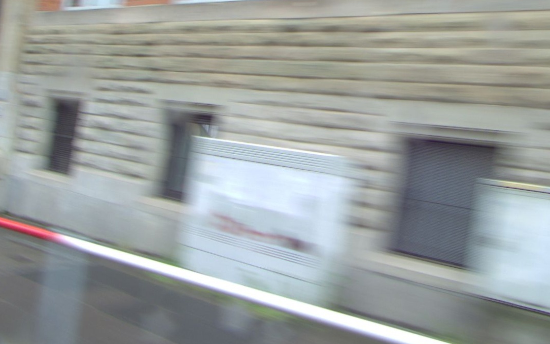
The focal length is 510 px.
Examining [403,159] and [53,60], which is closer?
[403,159]

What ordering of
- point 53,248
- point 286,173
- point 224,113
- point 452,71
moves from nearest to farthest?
point 452,71, point 286,173, point 224,113, point 53,248

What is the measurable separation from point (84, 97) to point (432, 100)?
5923mm

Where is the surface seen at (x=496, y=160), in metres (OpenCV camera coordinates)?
(2.22, -0.11, 4.91)

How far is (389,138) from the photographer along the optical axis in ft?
17.4

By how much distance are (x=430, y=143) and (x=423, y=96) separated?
464 millimetres

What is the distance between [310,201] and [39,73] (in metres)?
6.46

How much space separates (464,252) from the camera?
16.4 feet

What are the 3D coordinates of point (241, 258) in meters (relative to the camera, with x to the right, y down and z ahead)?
(-0.35, 0.90, 5.56)

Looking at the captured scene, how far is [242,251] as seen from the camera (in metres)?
5.55

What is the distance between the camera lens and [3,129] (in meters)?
9.65

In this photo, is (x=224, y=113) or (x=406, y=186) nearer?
(x=406, y=186)

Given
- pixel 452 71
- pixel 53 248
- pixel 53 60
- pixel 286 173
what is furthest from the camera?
pixel 53 60

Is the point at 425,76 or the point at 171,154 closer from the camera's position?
the point at 425,76

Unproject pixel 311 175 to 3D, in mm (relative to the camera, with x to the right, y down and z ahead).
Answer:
(379, 38, 5179)

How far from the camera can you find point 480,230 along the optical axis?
494 centimetres

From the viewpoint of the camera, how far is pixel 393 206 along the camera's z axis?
5393mm

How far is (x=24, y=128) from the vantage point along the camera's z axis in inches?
374

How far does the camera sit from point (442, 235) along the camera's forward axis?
5167mm

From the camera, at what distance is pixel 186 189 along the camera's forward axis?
23.9 ft

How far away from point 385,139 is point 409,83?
0.61m

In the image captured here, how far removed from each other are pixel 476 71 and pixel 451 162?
912 mm

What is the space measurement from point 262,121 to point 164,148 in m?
2.01
